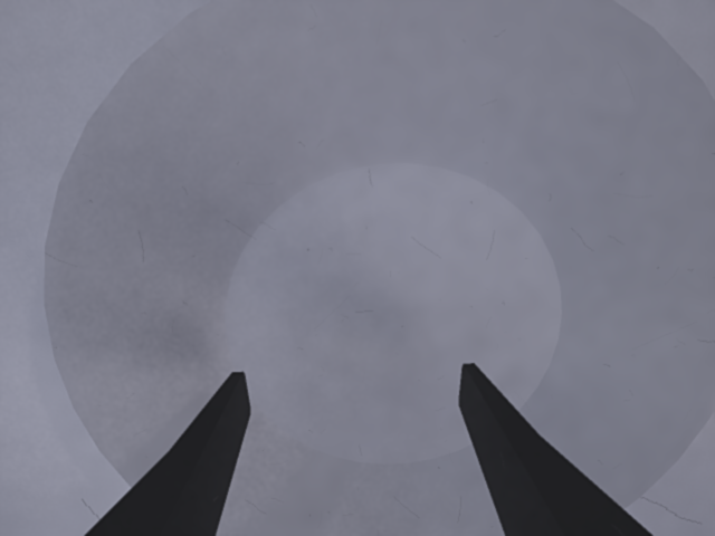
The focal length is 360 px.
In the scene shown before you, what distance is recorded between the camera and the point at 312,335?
10.2 centimetres

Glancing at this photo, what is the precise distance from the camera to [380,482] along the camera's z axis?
0.117 meters

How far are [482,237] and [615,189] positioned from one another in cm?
3.0

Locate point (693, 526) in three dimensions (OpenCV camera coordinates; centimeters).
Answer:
(12.5, 9.6, 13.3)

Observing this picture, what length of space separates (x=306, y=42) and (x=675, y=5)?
8.3cm

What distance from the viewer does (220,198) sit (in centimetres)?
8.4

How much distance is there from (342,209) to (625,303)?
0.252 ft

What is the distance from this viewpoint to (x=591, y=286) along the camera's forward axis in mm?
94

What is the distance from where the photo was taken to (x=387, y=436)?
113 mm

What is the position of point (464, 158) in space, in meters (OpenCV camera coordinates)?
(0.025, -0.026, 0.085)

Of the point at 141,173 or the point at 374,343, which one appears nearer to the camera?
the point at 141,173

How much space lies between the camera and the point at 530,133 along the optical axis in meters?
0.079

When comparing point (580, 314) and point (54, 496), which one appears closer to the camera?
point (580, 314)

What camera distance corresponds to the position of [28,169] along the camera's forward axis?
0.297ft

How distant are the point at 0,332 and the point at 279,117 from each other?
0.106m

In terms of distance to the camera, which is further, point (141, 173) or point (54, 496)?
point (54, 496)

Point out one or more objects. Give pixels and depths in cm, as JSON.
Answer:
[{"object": "plate", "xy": [391, 252], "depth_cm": 9.4}]

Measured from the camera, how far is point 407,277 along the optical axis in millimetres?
96
